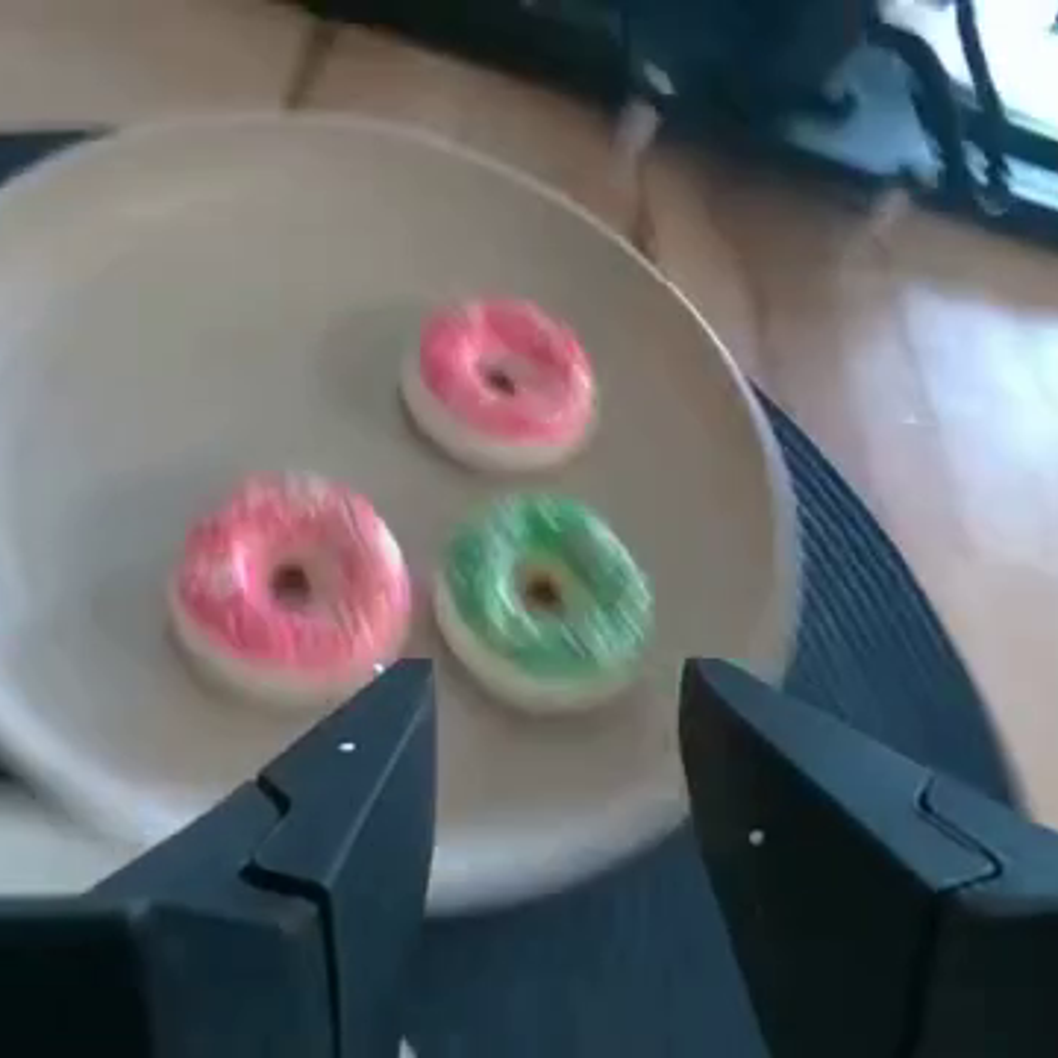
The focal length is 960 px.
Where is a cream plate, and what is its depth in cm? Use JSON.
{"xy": [151, 333], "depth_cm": 21.4}
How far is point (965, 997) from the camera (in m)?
0.056
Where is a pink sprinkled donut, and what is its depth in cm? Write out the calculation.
Pixel: (498, 377)
Edge pixels: (404, 384), (592, 384)
Apparent size = 592 - 404 = 188 px
Actual size: about 4.6 cm
Distance = focal length * actual size / apparent size = 960 * 4.6 / 188 = 23.5 cm
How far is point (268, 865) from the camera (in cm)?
6.2
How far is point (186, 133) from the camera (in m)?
0.232
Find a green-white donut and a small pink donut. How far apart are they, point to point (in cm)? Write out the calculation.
Green-white donut: pixel (542, 592), depth: about 20.3 cm
Small pink donut: pixel (295, 574), depth: about 18.9 cm
Difference in the image plane: about 5.0 cm
Depth difference = 20.3 - 18.9 = 1.4 cm
Distance = sqrt(difference in the image plane^2 + depth difference^2) = sqrt(5.0^2 + 1.4^2) = 5.2 cm
